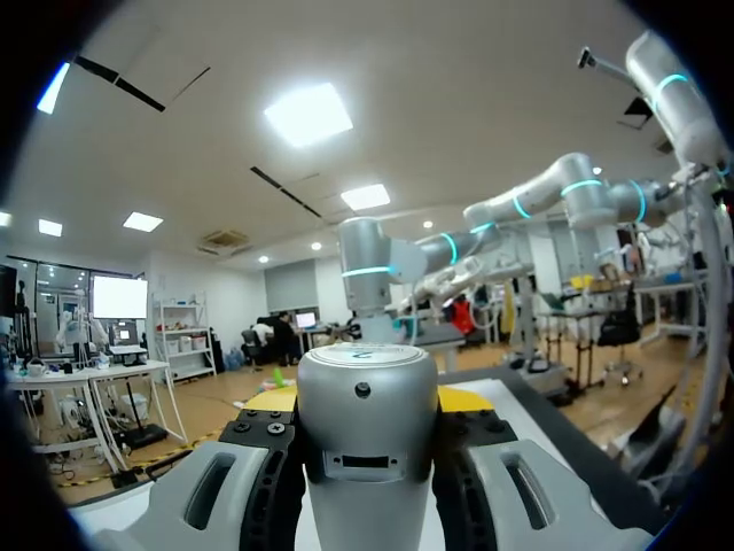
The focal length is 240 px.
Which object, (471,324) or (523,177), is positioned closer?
(523,177)

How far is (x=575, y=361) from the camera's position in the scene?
1974 millimetres

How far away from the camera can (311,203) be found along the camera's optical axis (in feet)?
10.917

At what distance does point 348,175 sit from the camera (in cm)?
274.0

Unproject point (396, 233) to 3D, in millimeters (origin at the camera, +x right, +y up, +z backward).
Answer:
(476, 1003, -4796)

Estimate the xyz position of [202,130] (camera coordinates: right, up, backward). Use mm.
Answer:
(-1491, 1345, -1415)

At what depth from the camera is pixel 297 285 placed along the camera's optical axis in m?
5.417

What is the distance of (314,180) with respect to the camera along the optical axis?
2739 mm

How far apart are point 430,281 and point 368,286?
132.3cm

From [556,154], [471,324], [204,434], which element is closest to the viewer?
[204,434]

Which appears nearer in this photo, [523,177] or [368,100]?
[368,100]

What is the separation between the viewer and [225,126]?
1.494 metres

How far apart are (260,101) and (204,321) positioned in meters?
4.431

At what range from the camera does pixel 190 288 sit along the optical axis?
3985 mm

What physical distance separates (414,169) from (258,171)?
1857 millimetres

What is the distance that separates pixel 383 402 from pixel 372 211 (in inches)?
157.89

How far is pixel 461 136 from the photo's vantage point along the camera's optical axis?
212.4 centimetres

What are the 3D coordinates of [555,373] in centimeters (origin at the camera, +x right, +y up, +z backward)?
(149.3, -73.4, -146.7)

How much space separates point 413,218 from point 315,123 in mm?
2819

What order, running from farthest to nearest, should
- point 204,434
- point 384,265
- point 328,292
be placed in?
1. point 328,292
2. point 204,434
3. point 384,265

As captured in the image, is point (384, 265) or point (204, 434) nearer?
point (384, 265)

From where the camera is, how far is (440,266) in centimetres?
69.7

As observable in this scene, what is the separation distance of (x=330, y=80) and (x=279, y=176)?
4.562 ft
